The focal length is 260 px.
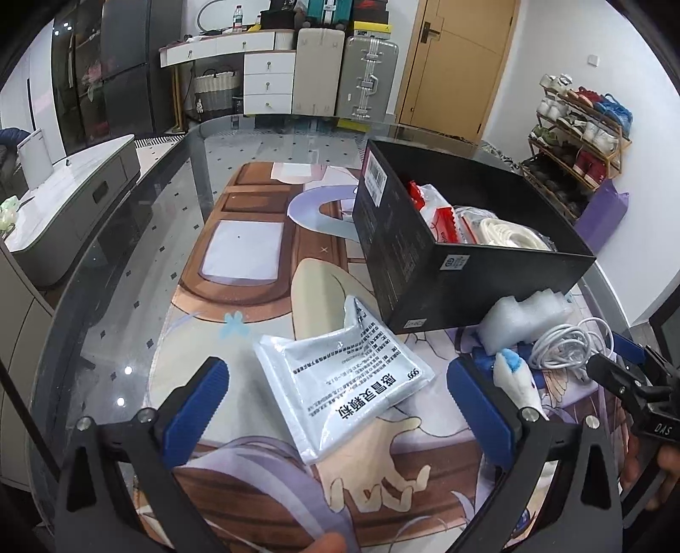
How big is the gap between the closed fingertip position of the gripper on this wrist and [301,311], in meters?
0.040

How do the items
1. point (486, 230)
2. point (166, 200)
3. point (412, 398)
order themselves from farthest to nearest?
point (166, 200) > point (486, 230) > point (412, 398)

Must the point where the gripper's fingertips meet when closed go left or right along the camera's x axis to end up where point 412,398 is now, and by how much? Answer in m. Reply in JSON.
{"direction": "right", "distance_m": 0.041}

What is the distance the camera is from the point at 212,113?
1.480m

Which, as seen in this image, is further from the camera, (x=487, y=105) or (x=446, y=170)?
(x=487, y=105)

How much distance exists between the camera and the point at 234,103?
144.4 cm

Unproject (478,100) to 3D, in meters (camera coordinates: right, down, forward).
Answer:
(1.313, -1.717, 1.748)

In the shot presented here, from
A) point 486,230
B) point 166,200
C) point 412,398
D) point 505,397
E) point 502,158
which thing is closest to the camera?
point 505,397

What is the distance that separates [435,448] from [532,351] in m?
0.093

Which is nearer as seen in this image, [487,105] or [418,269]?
[418,269]

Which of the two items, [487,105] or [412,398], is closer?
[412,398]

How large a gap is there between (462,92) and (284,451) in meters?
2.683

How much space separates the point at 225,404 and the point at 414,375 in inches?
3.92

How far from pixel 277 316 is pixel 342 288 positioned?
47 mm

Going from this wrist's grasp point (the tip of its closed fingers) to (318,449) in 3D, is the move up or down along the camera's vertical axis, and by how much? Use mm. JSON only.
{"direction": "down", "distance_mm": 41}

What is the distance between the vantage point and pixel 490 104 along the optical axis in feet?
5.757

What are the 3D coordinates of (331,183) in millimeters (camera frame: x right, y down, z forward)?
(-7, -104, 261)

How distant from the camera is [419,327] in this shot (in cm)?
15.4

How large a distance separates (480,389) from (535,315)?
0.102 metres

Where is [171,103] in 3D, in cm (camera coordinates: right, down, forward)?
(-132.2, -141.6, 137.7)

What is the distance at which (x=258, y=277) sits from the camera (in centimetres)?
16.9

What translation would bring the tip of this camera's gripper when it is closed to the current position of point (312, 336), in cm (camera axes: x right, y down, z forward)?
(-1.5, -0.4, 1.7)

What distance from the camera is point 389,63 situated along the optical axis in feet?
4.002

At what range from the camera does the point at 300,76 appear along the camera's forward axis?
1305mm

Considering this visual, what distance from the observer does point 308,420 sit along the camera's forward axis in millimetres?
107

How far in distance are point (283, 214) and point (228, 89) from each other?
1.865 meters

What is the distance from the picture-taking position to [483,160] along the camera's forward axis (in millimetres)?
525
